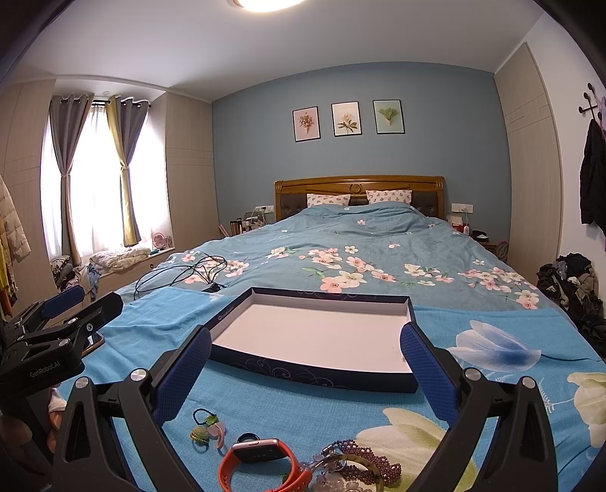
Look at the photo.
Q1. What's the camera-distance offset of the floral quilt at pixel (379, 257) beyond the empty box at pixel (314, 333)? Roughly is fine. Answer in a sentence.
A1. Along the optical axis, the floral quilt at pixel (379, 257) is offset behind the empty box at pixel (314, 333) by 2ft.

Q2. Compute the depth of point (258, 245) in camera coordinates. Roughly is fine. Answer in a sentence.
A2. The distance between the lens and point (258, 245) is 4ft.

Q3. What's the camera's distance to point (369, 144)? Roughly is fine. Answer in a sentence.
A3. The scene depth at point (369, 144) is 7ft.

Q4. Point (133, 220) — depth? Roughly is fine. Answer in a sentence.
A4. The distance between the lens and point (133, 220) is 7ft.

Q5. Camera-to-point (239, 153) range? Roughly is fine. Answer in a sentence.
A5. The camera is separated from point (239, 153) by 9ft.

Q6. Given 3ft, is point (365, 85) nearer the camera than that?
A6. No.

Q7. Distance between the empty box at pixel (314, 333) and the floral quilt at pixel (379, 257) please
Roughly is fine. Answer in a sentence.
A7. The actual distance between the empty box at pixel (314, 333) and the floral quilt at pixel (379, 257) is close to 2ft.

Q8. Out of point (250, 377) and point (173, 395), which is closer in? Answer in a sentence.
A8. From the camera's viewpoint, the closer of point (250, 377) and point (173, 395) is point (173, 395).

